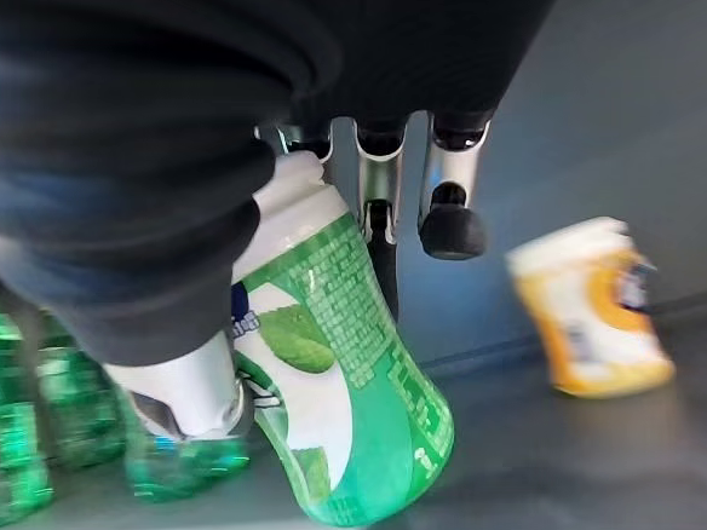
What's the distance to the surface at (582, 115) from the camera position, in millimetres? 358 mm
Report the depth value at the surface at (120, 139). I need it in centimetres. 4.8 cm
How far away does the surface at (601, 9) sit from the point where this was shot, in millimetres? 342 mm
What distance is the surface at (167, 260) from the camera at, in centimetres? 6.6 cm
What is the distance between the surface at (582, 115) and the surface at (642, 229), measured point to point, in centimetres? 11.6 cm
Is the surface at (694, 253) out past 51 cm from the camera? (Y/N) N
